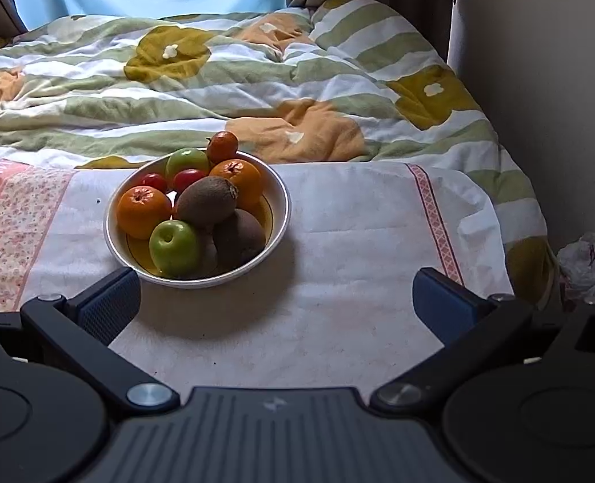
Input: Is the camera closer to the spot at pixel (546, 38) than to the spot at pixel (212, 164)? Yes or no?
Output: No
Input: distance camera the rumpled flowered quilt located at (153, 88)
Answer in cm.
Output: 96.5 centimeters
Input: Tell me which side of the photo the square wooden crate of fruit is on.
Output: The fruit is on the left, but it's in a round, pale bowl rather than a square wooden crate.
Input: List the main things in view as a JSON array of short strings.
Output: ["bowl", "oranges", "green apple", "brown fuzzy fruits", "small red fruits", "white cloth with a red patterned stripe", "flowered quilt", "black gripper", "clear plastic bag"]
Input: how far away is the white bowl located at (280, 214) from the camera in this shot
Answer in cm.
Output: 44.6 centimeters
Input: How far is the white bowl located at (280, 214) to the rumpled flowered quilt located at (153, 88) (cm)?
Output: 70.9 centimeters
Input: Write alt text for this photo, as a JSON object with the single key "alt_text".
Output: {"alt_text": "A gripper's dark, open jaws in front of a bowl of mixed fruit on a white cloth, with a rumpled floral quilt behind it."}
